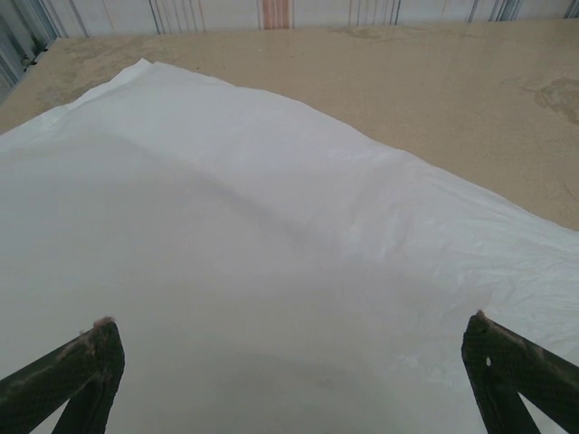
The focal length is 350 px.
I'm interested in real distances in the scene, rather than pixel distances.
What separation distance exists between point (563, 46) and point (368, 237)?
0.309m

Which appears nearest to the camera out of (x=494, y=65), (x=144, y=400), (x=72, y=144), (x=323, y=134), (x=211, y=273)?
(x=144, y=400)

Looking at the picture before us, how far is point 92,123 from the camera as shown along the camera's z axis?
0.280 meters

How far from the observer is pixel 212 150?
0.834 feet

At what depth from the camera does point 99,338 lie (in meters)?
0.086

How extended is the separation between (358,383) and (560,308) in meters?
0.108

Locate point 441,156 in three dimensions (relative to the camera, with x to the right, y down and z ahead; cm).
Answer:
(10.7, -4.0, 24.3)

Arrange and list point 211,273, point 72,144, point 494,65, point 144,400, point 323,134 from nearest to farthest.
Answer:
1. point 144,400
2. point 211,273
3. point 323,134
4. point 72,144
5. point 494,65

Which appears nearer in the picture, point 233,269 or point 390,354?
point 390,354

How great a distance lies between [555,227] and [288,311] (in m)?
0.162

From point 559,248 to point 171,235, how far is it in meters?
0.220

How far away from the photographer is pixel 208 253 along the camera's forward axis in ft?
0.654

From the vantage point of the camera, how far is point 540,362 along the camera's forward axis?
0.223 ft

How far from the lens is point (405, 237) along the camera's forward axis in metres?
0.202

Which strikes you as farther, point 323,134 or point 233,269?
point 323,134

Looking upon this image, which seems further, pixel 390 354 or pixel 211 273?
pixel 211 273

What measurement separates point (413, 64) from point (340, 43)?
7.7 cm

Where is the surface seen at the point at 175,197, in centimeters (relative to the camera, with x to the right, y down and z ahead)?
(-7.1, -1.1, 22.7)

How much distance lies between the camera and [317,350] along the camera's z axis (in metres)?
0.164

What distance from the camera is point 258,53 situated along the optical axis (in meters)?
0.345

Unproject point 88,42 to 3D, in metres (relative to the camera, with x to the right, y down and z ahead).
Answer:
(-0.214, -0.187, 0.377)

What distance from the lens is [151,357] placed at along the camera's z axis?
0.537 ft

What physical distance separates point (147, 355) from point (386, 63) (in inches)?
12.01
